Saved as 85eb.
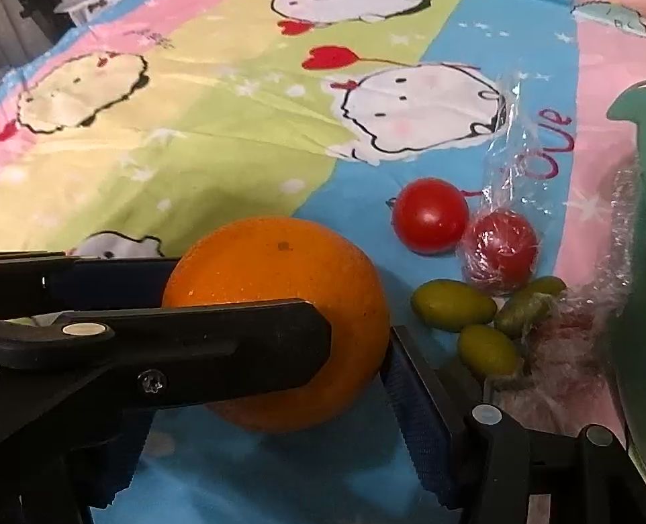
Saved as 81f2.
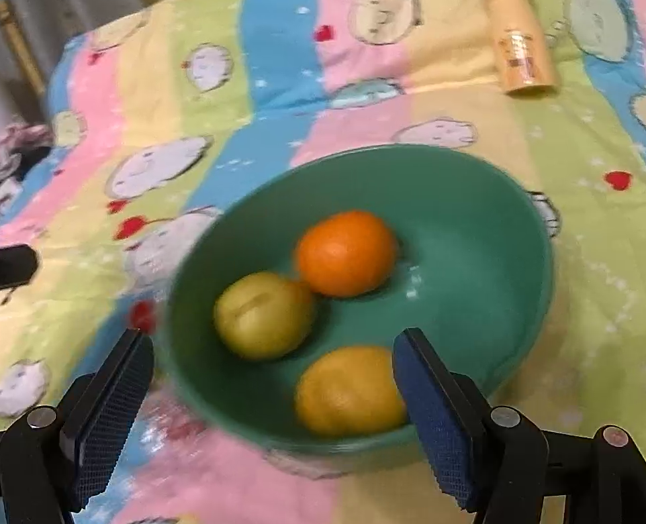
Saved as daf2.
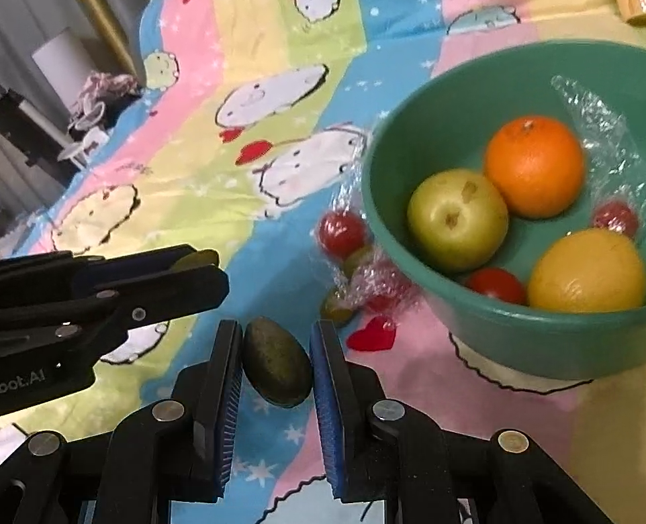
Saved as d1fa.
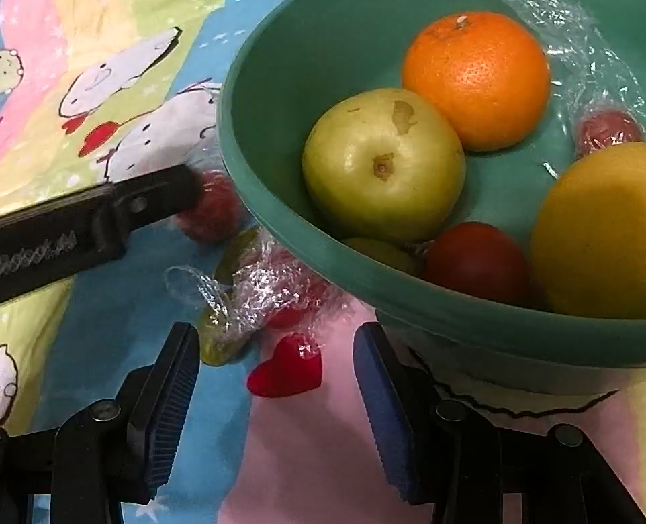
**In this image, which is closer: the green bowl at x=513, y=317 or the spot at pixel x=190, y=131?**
The green bowl at x=513, y=317

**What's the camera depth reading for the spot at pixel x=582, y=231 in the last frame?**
About 88 mm

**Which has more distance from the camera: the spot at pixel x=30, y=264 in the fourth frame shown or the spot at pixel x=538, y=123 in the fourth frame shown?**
The spot at pixel x=538, y=123 in the fourth frame shown

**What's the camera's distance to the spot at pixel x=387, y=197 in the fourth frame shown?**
About 121 mm

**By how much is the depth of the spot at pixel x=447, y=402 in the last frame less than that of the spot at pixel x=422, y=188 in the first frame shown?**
85 mm

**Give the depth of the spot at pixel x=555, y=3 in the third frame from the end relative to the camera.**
About 390 mm

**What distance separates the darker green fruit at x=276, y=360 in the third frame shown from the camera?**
About 112 mm

